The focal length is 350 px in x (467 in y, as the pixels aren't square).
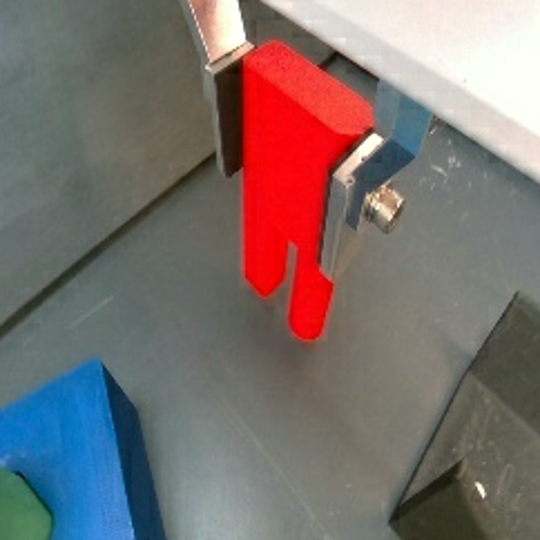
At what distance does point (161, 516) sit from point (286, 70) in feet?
0.526

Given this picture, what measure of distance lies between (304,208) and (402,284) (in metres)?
0.119

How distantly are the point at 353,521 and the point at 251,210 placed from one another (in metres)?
0.121

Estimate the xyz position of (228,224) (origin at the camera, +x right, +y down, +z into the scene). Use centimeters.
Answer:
(-2.9, -2.4, 24.8)

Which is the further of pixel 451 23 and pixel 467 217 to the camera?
pixel 467 217

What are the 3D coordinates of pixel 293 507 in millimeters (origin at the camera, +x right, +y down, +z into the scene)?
(11, 87, 169)

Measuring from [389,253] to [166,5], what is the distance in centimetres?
20.4

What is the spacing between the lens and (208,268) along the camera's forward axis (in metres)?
0.231

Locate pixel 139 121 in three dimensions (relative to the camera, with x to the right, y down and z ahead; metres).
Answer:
(-0.091, -0.077, 0.240)

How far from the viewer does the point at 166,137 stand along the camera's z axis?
250 mm

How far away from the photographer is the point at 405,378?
0.197 metres

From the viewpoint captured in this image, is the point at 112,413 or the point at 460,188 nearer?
the point at 112,413

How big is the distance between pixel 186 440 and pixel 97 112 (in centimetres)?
16.7

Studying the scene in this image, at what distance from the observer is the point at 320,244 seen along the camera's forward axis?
13.7cm

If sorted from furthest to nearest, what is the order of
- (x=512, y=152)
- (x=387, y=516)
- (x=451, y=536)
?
(x=387, y=516), (x=451, y=536), (x=512, y=152)

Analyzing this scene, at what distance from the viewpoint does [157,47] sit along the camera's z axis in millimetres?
244

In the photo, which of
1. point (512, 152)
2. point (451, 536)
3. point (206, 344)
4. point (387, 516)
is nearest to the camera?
point (512, 152)

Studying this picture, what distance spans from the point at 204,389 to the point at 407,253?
14.8 centimetres

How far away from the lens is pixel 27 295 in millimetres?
211

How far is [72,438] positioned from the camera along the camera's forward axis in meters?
0.135

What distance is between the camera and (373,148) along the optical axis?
0.345 feet

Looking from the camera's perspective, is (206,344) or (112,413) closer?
(112,413)

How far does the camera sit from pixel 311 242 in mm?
142
